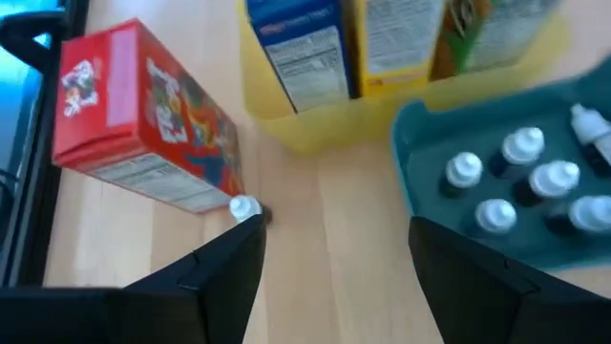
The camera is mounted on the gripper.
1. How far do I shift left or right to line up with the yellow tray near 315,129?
left: 0.6 cm
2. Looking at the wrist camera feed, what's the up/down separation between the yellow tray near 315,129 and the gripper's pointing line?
up: 1.3 cm
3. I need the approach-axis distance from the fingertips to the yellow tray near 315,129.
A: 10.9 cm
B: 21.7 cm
A
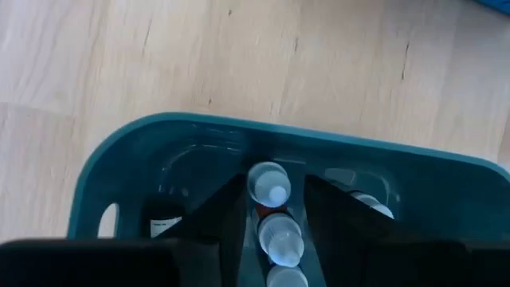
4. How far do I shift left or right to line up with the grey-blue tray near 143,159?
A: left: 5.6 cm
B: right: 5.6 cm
A
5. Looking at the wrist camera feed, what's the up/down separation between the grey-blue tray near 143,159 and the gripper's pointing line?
up: 1.1 cm
